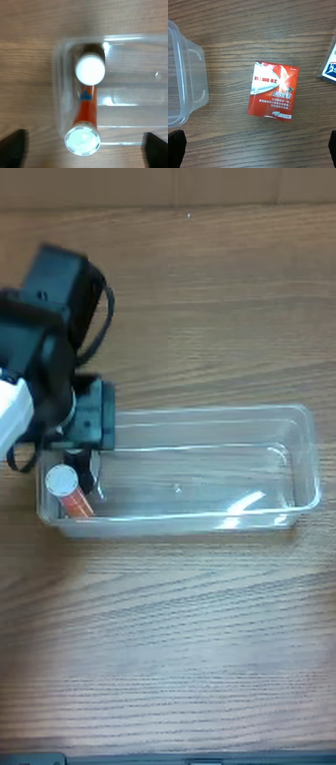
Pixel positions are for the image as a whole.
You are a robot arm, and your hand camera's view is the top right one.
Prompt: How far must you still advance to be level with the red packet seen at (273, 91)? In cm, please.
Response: 13.9 centimetres.

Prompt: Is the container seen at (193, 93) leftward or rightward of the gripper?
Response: That's left.

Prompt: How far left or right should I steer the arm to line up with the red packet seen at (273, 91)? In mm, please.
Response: It's 28 millimetres right.

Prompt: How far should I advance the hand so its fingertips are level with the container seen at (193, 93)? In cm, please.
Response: Around 11.7 centimetres to go.

